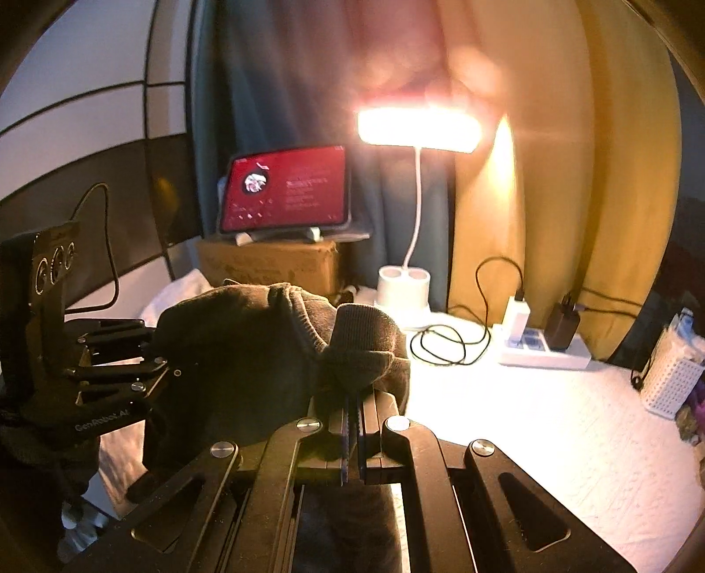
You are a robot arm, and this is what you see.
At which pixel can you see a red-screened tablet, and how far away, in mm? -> 285,194, 447 mm
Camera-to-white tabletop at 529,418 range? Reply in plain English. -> Its depth is about 274 mm.
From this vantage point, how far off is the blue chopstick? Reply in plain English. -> This image doesn't seem to have a blue chopstick in it.
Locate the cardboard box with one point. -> 268,263
